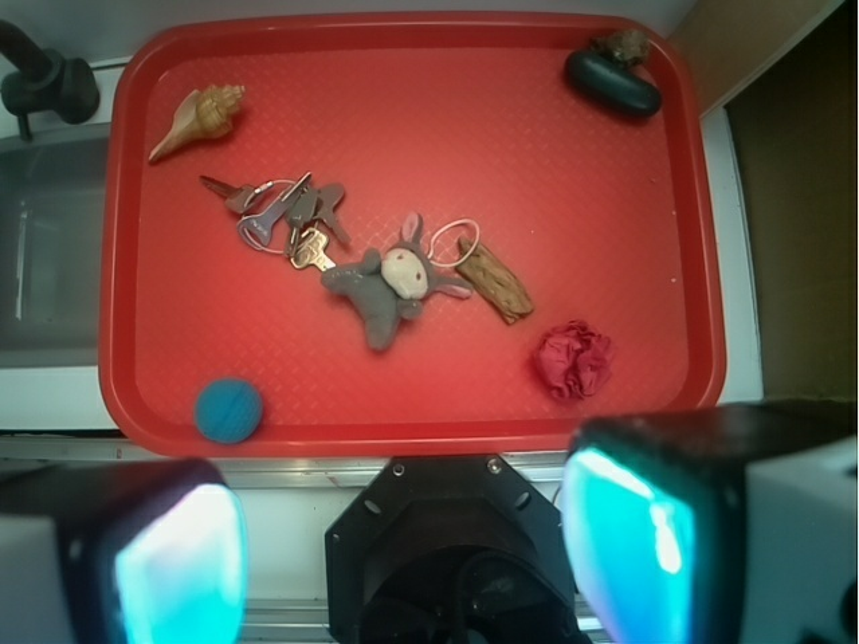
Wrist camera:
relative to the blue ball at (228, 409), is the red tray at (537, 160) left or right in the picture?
right
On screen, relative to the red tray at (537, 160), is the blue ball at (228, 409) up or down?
down
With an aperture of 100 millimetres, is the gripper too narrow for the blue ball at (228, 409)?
no
